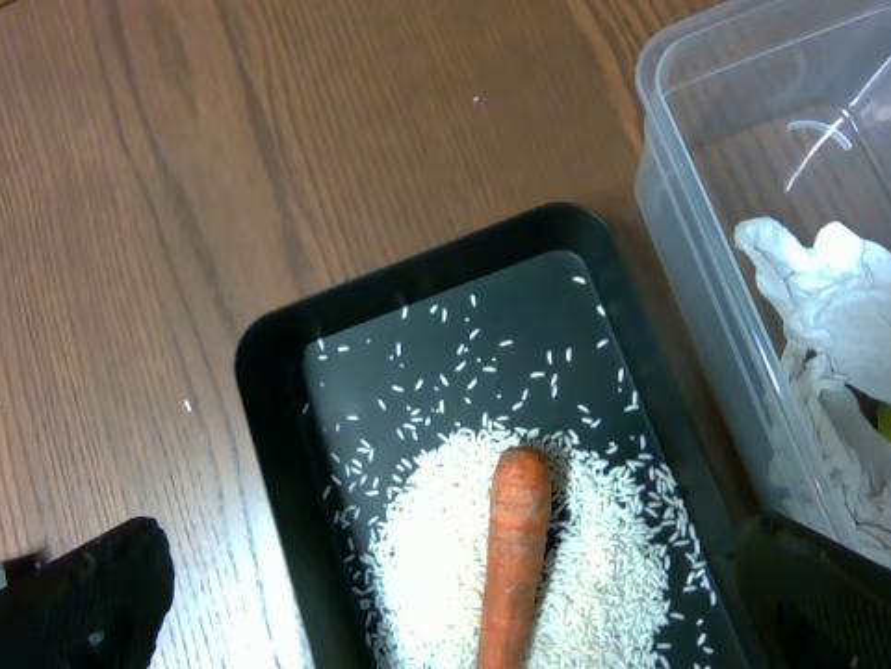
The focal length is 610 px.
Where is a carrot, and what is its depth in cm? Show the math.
Location: (520, 511)
Opposite edges: (488, 556), (542, 561)
Size in the image = sqrt((542 - 488)^2 + (561 - 556)^2) = 54 px
Actual size ≈ 2.4 cm
Depth = focal length * actual size / size in the image = 610 * 2.4 / 54 = 27.1 cm
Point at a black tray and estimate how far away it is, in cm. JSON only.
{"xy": [309, 383], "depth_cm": 31.9}
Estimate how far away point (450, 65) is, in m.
0.34
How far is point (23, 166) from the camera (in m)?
0.38
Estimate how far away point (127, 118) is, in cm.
36.8
